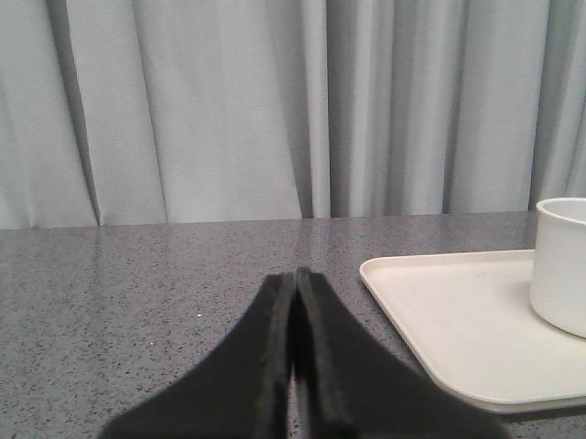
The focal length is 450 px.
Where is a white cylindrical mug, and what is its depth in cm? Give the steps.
Position in the image: (558, 283)
Edges: (558, 198), (558, 326)
Span in pixels = 326 - 198 = 128 px
Real span: about 10.3 cm
Distance = focal length * real span / span in pixels = 450 * 10.3 / 128 = 36.2 cm
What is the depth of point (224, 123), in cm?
61.0
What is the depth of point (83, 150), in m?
0.591
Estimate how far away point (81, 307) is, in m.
0.387
